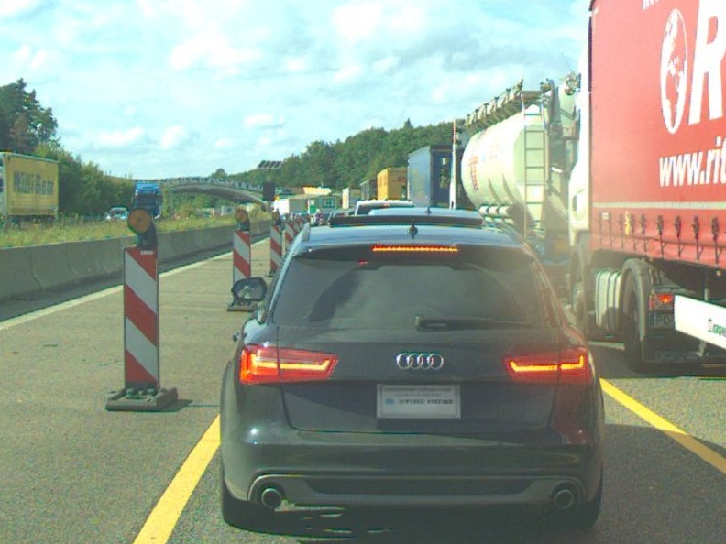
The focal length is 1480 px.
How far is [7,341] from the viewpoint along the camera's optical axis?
17442mm

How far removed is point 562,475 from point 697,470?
110 inches

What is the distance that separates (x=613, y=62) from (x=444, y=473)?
10.2m

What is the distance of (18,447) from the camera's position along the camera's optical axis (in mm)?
9732

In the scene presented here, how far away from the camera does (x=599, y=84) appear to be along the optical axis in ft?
55.6

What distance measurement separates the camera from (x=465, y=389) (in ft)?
21.4

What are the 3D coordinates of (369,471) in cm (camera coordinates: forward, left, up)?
(637, -3, -81)

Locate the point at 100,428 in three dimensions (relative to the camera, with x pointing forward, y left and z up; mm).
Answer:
(10647, 1864, -1060)

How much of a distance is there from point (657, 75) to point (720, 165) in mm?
2356

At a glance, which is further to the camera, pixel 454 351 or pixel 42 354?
pixel 42 354

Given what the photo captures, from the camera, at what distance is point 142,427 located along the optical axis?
10.8 m

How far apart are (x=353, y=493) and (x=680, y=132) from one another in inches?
279

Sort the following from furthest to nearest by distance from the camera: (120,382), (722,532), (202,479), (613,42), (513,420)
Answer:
(613,42) > (120,382) > (202,479) > (722,532) > (513,420)

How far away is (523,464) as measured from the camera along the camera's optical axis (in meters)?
6.39

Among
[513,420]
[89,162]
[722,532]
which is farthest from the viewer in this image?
[89,162]

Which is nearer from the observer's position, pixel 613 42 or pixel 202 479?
pixel 202 479

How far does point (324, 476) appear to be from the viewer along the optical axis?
6331 mm

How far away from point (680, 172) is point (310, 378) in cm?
696

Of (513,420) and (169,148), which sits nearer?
(513,420)

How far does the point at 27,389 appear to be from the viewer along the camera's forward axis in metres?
12.7

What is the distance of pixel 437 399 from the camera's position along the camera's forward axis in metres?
6.46

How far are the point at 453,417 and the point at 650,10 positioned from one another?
8432 millimetres

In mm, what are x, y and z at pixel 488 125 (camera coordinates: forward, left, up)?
(34237, -2903, 3251)
